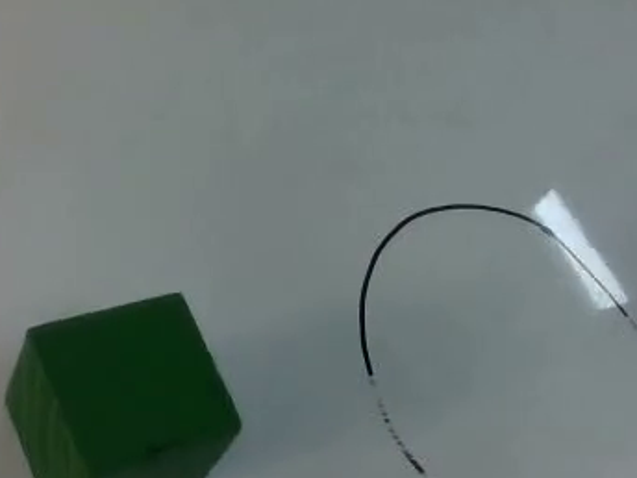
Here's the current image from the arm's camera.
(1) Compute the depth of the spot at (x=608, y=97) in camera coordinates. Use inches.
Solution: 23.2
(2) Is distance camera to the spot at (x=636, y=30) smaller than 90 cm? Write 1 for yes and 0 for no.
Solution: 1
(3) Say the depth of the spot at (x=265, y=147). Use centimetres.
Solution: 47.8
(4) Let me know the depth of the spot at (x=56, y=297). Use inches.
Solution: 15.7
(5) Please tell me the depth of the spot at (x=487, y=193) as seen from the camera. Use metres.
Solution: 0.513
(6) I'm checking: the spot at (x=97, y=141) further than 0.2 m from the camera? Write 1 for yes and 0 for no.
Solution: 1
